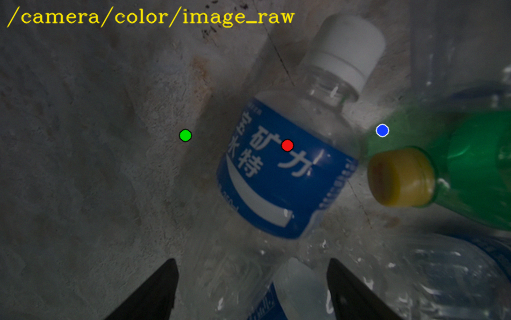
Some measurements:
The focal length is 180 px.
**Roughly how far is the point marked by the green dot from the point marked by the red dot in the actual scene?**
~8.8 cm

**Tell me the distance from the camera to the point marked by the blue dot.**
Around 12.5 cm.

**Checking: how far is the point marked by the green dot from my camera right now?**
Approximately 13.4 cm.

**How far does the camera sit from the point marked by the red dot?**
I'd say 7.6 cm.

